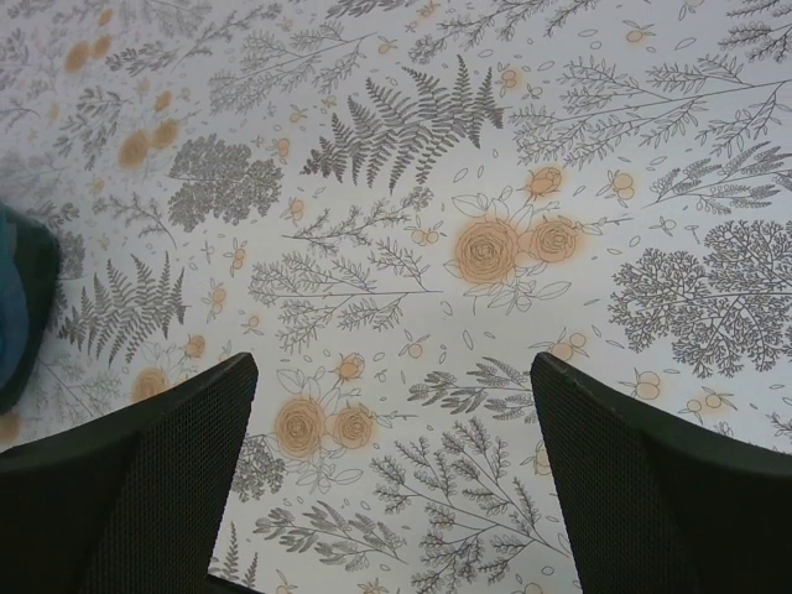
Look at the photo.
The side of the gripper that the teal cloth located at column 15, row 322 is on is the left.
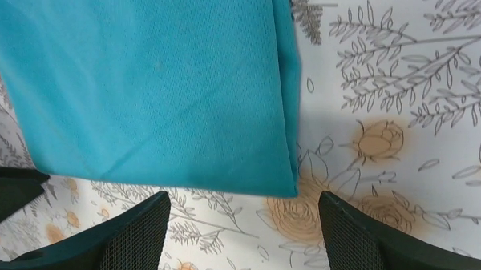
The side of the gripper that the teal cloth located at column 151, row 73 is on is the left.
